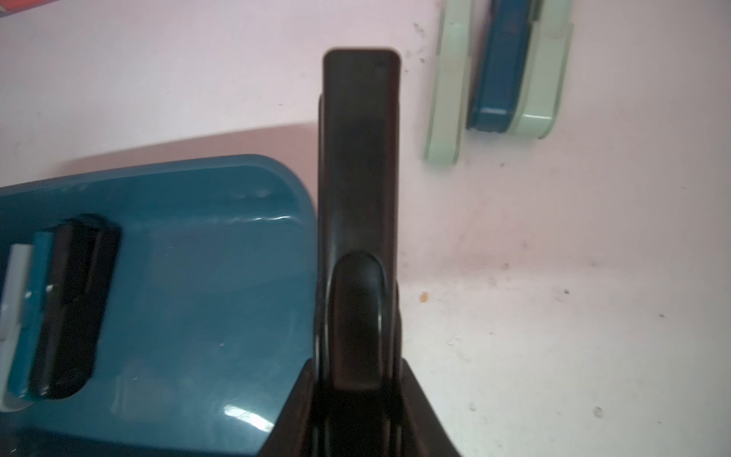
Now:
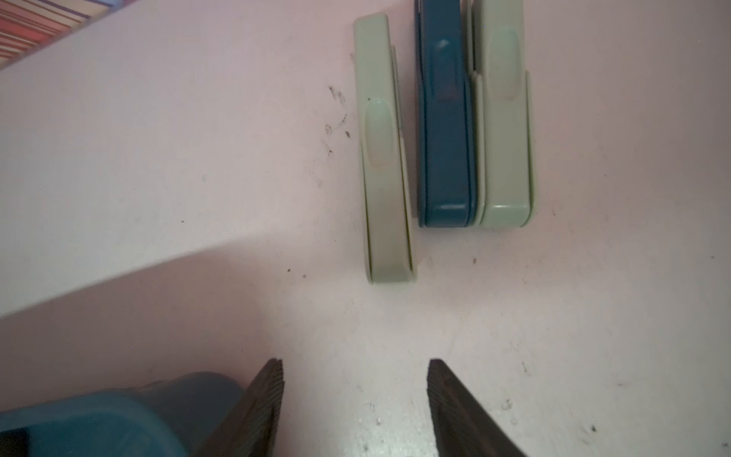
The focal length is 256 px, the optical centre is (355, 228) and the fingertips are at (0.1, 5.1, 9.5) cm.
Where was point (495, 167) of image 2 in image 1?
[533, 87]
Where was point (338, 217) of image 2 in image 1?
[404, 119]
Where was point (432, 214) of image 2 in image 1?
[479, 117]
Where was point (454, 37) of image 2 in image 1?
out of view
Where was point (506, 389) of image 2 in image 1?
[507, 256]
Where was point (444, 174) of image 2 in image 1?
[495, 88]
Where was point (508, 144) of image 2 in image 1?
[546, 72]
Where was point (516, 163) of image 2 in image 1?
[548, 87]
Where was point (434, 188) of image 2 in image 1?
[485, 96]
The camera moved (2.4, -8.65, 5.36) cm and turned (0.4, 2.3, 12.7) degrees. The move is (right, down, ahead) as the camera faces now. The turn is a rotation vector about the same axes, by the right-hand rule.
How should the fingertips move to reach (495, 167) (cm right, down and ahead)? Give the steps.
In image 1: (533, 87)
Lens distortion: small, but non-square pixels can throw off triangulation
Depth by eye ≈ 12.8 cm
Right of the camera ≈ 7.0 cm
Down from the camera ≈ -2.8 cm
From the fingertips = (right, down, depth) - fingertips = (7.0, -2.8, 12.8) - (0.1, 5.1, 9.5) = (6.9, -7.9, 3.3) cm
Would closing now pinch that exact spot? no
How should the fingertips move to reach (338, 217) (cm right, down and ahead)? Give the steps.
In image 1: (404, 119)
Lens distortion: small, but non-square pixels can throw off triangulation
Depth by eye ≈ 17.0 cm
Right of the camera = (x - centre x) · depth / focal length = (338 - 355) · 17.0 / 256 = -1.1 cm
Down from the camera = (y - centre y) · depth / focal length = (217 - 228) · 17.0 / 256 = -0.7 cm
From the fingertips = (right, down, depth) - fingertips = (-1.1, -0.7, 17.0) - (0.1, 5.1, 9.5) = (-1.2, -5.8, 7.5) cm
Would closing now pinch that exact spot? no
